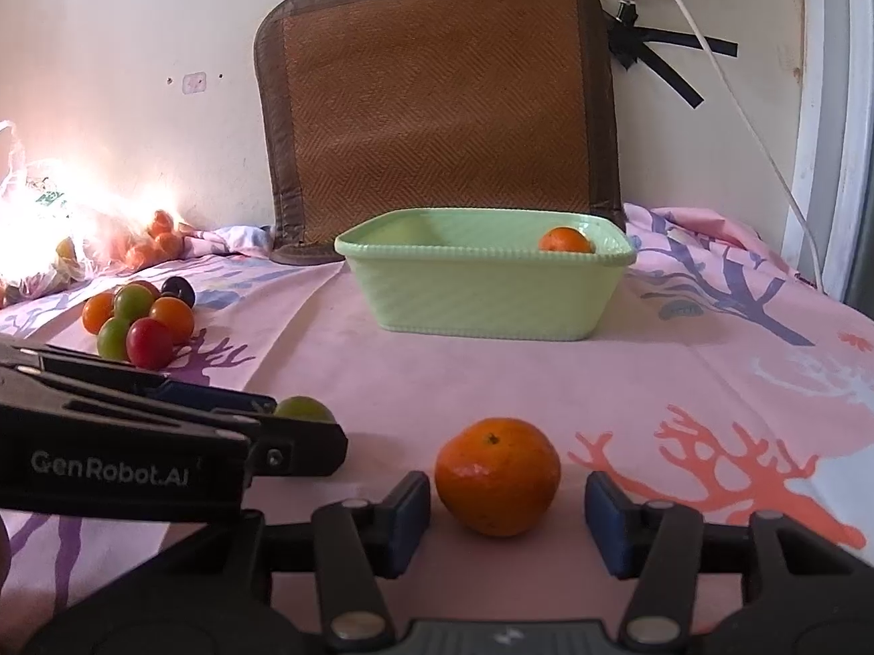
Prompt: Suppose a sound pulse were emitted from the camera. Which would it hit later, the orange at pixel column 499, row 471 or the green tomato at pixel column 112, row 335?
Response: The green tomato.

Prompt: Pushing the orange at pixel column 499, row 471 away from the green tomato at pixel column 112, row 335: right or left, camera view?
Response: Right.

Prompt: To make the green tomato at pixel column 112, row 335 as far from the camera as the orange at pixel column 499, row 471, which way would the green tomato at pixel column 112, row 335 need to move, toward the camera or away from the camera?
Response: Toward the camera.

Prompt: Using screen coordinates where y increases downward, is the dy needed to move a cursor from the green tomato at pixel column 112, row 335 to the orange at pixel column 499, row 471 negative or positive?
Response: Positive.

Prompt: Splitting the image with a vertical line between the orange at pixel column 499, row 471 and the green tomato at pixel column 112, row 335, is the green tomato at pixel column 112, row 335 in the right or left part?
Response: Left.

